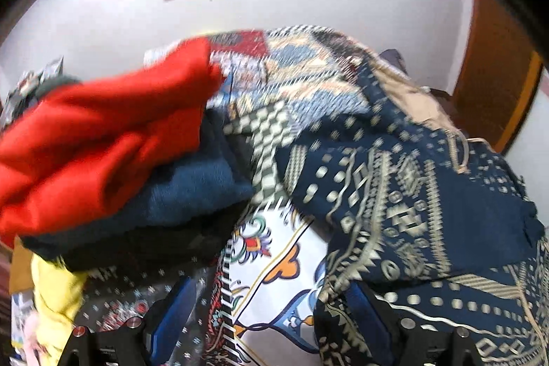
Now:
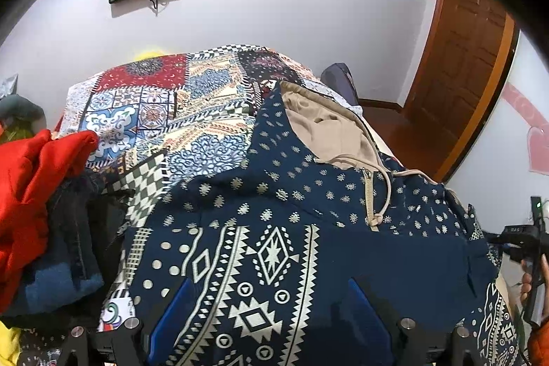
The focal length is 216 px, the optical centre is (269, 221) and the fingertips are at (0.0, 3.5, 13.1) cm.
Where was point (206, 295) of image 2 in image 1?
[368, 199]
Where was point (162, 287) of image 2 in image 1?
[328, 190]
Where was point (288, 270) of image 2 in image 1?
[422, 187]
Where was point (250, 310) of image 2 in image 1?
[402, 212]
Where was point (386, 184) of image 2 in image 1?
[462, 146]
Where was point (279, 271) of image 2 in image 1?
[415, 187]
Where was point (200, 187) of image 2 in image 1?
[346, 120]
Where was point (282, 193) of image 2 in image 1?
[403, 135]
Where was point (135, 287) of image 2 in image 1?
[299, 191]
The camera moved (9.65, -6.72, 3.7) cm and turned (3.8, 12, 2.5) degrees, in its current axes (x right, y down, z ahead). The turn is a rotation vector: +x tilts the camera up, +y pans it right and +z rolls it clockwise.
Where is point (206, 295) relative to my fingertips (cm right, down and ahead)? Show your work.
In image 1: (368, 199)
Lens distortion: too large to triangulate
Depth by eye ≈ 15.2 cm
Right of the camera ≈ -4.7 cm
Down from the camera ≈ 5.6 cm
Offset = (right, down, depth) − fingertips = (-4.7, 5.6, 15.2) − (0.0, 3.5, 13.1) = (-4.7, 2.1, 2.1) cm
Between the fingers? no
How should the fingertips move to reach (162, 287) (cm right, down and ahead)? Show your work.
In image 1: (328, 190)
Lens distortion: too large to triangulate
Depth by eye ≈ 15.0 cm
Right of the camera ≈ -8.5 cm
Down from the camera ≈ 5.2 cm
Offset = (right, down, depth) − fingertips = (-8.5, 5.2, 15.0) − (0.0, 3.5, 13.1) = (-8.5, 1.7, 1.9) cm
Between the fingers? no
